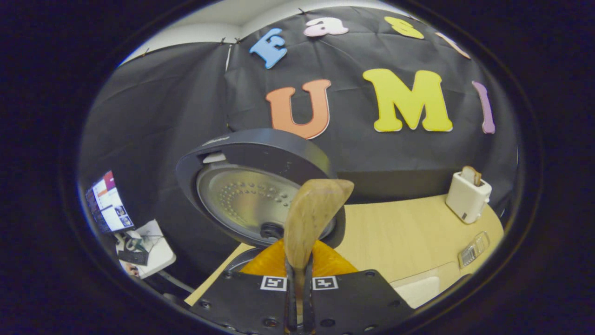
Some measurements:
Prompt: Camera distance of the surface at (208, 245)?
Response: 76 centimetres

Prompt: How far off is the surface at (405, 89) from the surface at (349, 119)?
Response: 31 centimetres

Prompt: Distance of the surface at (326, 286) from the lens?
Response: 6 centimetres

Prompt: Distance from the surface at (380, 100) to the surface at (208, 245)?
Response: 123 centimetres

